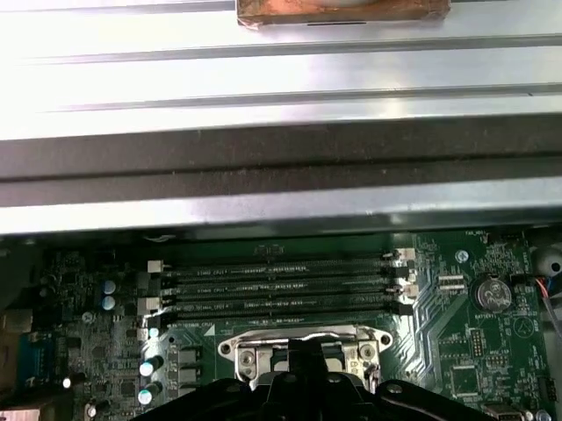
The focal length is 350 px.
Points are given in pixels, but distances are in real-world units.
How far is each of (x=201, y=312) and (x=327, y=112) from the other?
0.526 ft

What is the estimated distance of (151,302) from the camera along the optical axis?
0.625ft

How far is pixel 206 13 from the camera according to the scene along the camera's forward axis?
0.852 feet

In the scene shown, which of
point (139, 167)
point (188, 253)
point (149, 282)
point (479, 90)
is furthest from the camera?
point (479, 90)

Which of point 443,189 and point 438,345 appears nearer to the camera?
point 443,189

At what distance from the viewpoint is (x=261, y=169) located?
0.067 m

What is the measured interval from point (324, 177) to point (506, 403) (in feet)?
0.707

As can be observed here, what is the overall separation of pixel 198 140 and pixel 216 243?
0.499 feet

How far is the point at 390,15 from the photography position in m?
0.255

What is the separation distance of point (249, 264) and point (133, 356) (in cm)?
8.7

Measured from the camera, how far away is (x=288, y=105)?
251 millimetres

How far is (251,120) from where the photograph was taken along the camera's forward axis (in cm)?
25.0

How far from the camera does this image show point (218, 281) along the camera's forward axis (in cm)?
20.9

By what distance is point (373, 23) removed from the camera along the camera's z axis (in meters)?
0.259

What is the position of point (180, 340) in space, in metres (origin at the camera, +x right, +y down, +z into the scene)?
(-0.059, 0.074, 0.205)

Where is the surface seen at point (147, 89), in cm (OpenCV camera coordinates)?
(-9.6, -9.2, 25.2)

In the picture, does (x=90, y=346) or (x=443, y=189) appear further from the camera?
(x=90, y=346)

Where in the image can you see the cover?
(299, 335)
